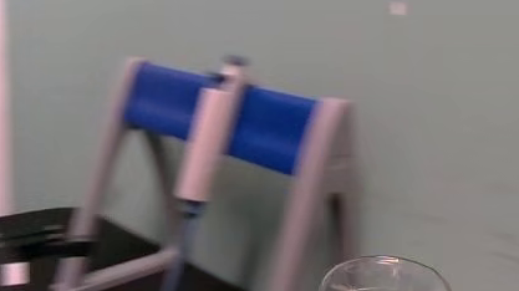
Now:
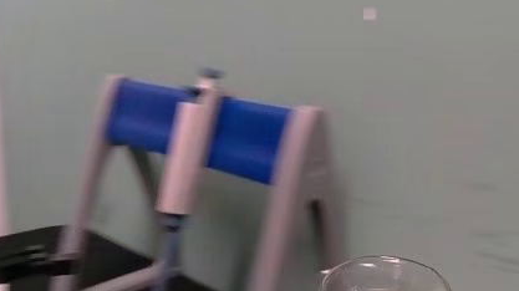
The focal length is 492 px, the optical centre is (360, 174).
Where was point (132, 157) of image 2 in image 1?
[148, 142]
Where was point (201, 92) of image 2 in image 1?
[225, 79]
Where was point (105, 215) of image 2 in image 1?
[113, 200]
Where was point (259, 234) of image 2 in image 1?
[272, 225]
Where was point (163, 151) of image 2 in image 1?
[183, 136]
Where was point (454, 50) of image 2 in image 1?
[485, 48]
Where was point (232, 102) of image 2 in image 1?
[256, 91]
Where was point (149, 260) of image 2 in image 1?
[158, 247]
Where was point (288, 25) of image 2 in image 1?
[313, 15]
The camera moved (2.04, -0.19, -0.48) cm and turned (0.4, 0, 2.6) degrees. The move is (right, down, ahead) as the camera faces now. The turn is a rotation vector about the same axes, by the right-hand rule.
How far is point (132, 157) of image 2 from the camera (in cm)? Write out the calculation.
Same point in image 1: (148, 142)
Lens distortion: small
Without the rotation = (148, 142) rotated by (-0.4, 0, -2.6) degrees = (147, 155)
Parallax in x = 147 - 132 = 15 px
Pixels from centre = 147 - 360 = -213 px
Depth = (focal length × move right - pixels from centre × move ahead) / parallax = (492 × 2.04 - (-213) × (-0.48)) / 15 = (1003.68 - 102.24) / 15 = 901.44 / 15 = 60.1 cm
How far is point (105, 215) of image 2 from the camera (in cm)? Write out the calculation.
Same point in image 1: (113, 200)
Lens distortion: small
Without the rotation = (113, 200) rotated by (-0.4, 0, -2.6) degrees = (114, 215)
Parallax in x = 114 - 105 = 9 px, too small to triangulate
Estimated depth ≈ 78.7 cm
